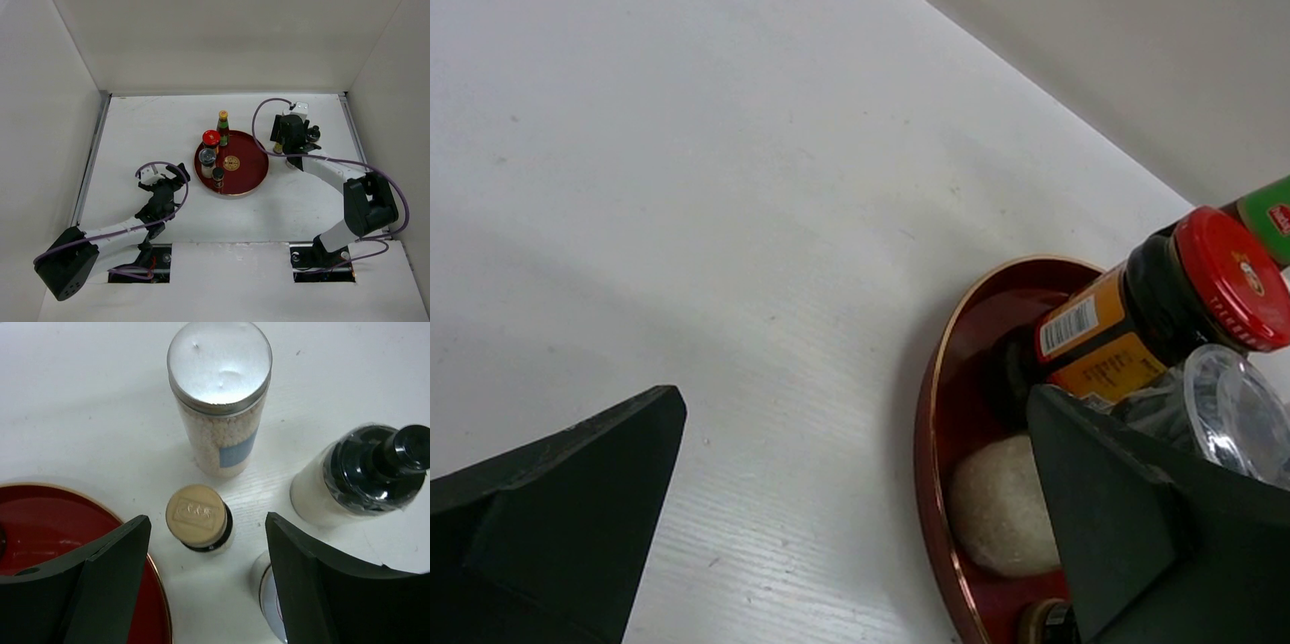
Q1. What lateral offset do the fingertips have to make up to be aligned with the red-capped jar at (1186, 288)?
A. 12.7 centimeters left
B. 12.7 centimeters right
A1. B

Q2. Does the TCP fall short of the red-capped jar at (1186, 288) after 4 centimeters along its heading?
A. No
B. Yes
A2. B

